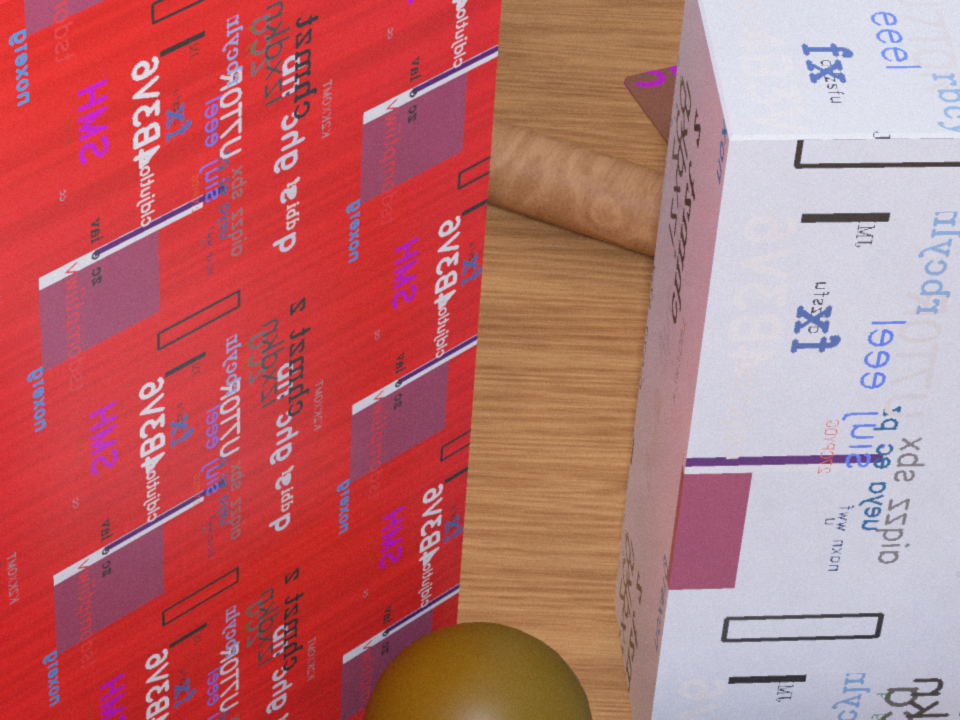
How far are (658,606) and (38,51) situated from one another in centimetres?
26.0

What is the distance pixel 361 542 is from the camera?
761 millimetres

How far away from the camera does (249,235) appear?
2.187 ft

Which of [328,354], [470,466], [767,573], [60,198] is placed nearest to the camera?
[60,198]

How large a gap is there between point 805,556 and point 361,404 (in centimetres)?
11.7

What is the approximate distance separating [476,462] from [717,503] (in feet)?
0.525

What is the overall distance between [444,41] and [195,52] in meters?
0.072

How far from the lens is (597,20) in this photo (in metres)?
1.059

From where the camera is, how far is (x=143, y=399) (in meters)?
0.672

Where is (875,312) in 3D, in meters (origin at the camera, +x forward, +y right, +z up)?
(0.717, 0.087, 0.010)

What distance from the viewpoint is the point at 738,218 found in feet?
2.281

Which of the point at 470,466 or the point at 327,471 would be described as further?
the point at 470,466

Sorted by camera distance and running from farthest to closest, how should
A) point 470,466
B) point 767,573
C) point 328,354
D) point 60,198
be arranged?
point 470,466 → point 767,573 → point 328,354 → point 60,198

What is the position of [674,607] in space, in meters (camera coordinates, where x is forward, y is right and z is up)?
(0.777, 0.047, -0.059)

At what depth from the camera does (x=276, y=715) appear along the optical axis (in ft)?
2.547

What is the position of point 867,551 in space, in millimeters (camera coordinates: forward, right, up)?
(769, 92, -45)

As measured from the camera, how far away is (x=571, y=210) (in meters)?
0.964

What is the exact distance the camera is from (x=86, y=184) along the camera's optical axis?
2.041ft

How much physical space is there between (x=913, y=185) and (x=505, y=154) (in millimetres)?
288

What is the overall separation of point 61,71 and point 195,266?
0.235ft

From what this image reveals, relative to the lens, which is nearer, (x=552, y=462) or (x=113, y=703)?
(x=113, y=703)

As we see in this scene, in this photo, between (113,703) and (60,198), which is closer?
(60,198)

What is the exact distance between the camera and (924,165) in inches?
27.16
